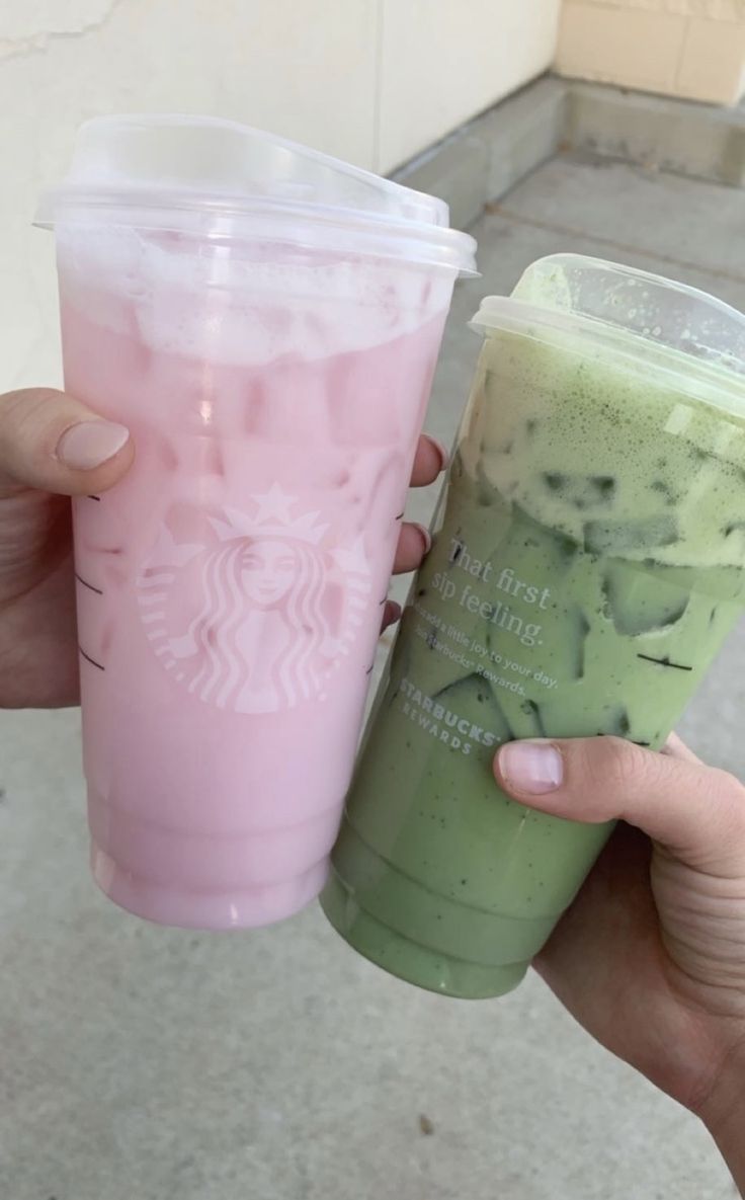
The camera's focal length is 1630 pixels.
What is the maximum extent of the clear plastic cup at (237, 494) (centimeters)? 17.9
Camera distance of the clear plastic cup at (237, 494) (centimeters)? 35.8
Whats the length of the plastic lid at (238, 183)
I need it in centimeters. 9.3
Tell me how far into the scene the plastic lid at (238, 183) sits, measured from the camera. I need it in centimeters. 38.0
